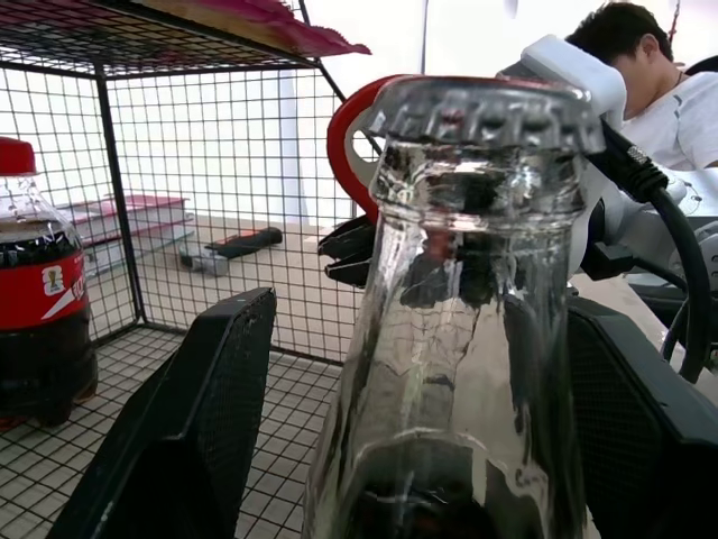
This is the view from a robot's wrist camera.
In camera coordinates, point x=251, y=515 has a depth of 8 inches.
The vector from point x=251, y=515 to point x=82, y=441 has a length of 5 inches.
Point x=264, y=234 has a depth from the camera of 25 inches.
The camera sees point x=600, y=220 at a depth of 10 inches.
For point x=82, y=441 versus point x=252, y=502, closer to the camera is point x=252, y=502.
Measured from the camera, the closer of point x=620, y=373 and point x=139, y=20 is point x=620, y=373.
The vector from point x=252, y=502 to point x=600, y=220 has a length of 9 inches.
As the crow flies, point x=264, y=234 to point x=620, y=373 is 24 inches.
